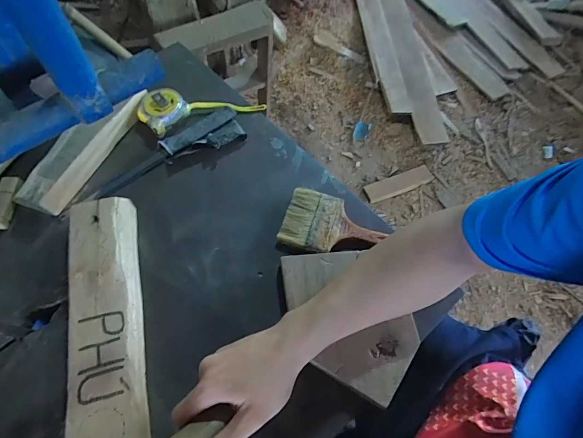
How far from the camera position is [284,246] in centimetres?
47.8

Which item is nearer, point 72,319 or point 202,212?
point 72,319

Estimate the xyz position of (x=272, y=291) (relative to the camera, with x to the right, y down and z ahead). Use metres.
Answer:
(-0.025, 0.093, 0.455)

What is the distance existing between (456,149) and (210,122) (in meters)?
1.315

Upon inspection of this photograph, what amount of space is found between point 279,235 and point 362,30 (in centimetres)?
174.2

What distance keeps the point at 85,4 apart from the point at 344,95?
1.539 meters

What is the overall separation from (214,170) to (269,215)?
0.110 m

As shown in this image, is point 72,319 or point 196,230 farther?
point 196,230

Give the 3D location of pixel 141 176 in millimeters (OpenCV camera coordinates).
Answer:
(-219, -61, 516)

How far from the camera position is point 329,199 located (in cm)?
50.6

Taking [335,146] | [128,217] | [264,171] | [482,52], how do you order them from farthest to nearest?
[482,52] → [335,146] → [264,171] → [128,217]

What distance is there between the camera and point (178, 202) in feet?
1.632

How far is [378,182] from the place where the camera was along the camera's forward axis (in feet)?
4.789

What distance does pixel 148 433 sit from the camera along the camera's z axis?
0.349 metres

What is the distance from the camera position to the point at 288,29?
6.037 feet

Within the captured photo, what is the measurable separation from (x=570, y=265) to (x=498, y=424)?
0.195 m

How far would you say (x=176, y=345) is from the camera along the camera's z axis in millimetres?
398

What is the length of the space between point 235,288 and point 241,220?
3.84 inches

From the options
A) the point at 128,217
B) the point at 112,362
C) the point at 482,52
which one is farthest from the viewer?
the point at 482,52

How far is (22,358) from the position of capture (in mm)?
406

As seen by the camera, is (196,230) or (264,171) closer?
(196,230)

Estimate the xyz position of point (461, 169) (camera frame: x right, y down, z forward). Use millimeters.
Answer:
(708, -203, 1528)

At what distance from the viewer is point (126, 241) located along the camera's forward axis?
44.4cm
